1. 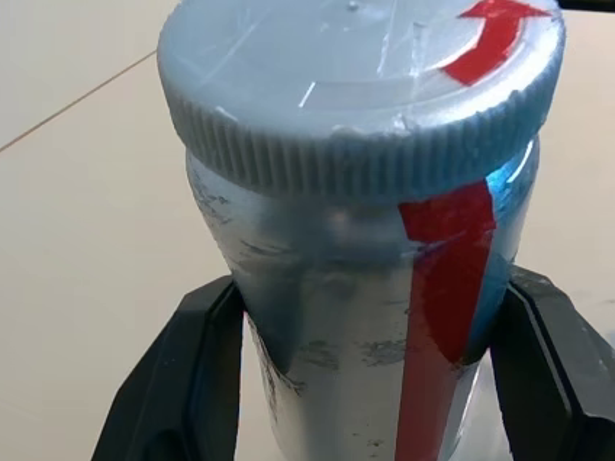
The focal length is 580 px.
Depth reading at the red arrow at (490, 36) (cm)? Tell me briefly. About 7.0 centimetres.
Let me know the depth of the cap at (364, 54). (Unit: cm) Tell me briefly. Looks like 7.0 centimetres.
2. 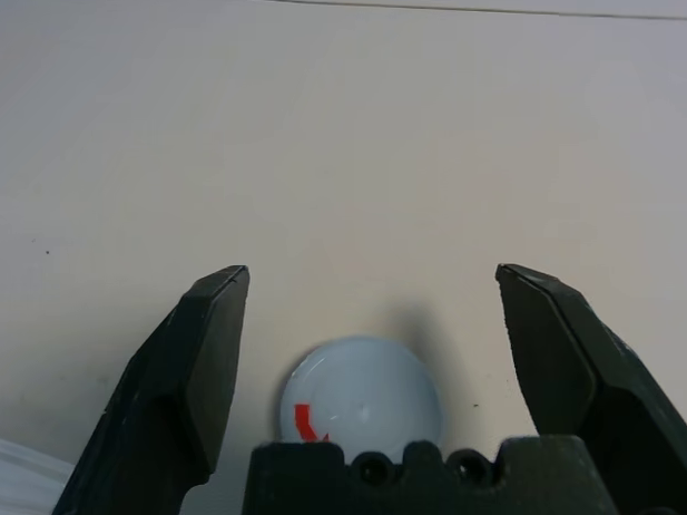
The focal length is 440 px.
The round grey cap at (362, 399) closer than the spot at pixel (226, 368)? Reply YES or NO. NO
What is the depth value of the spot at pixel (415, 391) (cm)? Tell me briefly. Roughly 16.2 centimetres.
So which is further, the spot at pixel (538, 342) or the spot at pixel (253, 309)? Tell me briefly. Farther: the spot at pixel (253, 309)
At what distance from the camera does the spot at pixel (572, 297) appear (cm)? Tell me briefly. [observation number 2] It's 9.9 centimetres away.
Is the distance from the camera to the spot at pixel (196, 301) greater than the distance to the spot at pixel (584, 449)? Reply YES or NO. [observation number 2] YES
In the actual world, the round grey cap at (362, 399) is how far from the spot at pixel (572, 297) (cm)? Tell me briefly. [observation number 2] It's about 8.7 centimetres.
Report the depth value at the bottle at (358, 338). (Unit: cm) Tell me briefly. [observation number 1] I'd estimate 8.9 centimetres.
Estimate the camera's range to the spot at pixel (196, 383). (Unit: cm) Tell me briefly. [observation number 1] About 8.8 centimetres from the camera.
